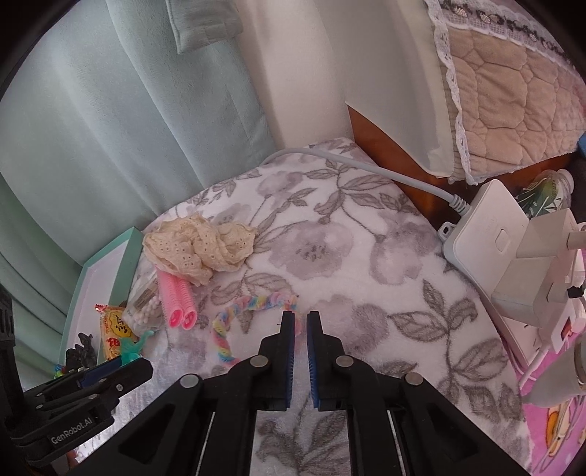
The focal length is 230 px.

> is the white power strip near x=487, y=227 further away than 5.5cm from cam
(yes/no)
Yes
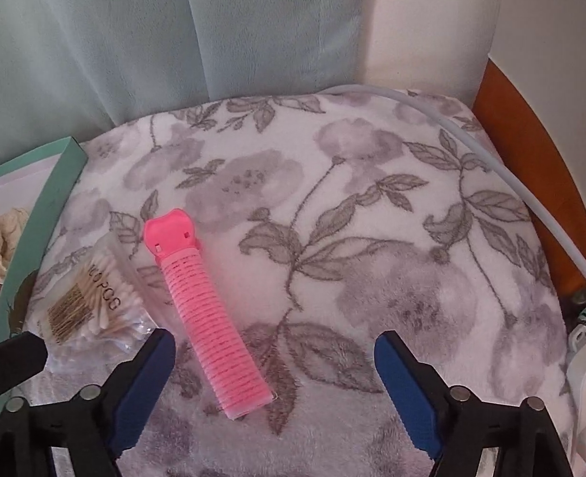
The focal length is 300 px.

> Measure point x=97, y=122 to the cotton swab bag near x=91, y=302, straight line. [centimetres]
20.6cm
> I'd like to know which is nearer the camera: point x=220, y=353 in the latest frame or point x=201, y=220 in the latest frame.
Point x=220, y=353 in the latest frame
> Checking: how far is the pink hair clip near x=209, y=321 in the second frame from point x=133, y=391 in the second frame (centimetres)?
5.7cm
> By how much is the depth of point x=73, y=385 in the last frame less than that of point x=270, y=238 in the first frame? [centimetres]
9.5cm
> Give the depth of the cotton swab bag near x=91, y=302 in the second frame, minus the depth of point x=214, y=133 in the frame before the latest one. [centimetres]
-13.4cm
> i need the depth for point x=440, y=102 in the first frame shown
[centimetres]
10.5cm
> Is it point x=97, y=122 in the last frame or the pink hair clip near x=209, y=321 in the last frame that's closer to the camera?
The pink hair clip near x=209, y=321 in the last frame
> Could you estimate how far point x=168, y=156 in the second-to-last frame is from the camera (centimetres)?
26.0cm
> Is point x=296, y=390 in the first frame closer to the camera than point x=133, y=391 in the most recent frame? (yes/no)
No
